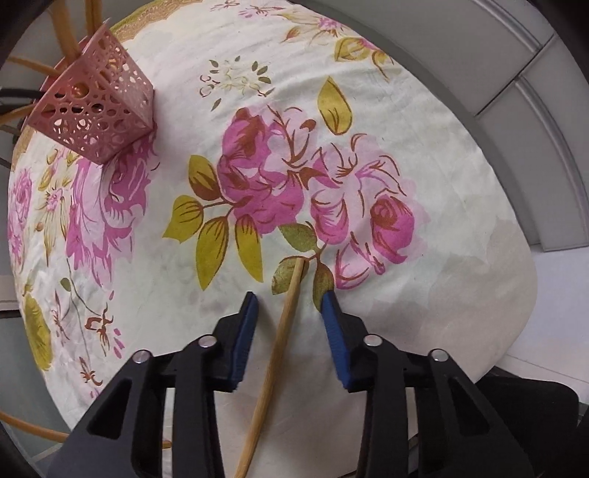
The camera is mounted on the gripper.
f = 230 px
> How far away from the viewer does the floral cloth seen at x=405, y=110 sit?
Roughly 134 mm
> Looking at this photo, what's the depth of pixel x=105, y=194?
Roughly 143 mm
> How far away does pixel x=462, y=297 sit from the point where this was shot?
Roughly 117 mm
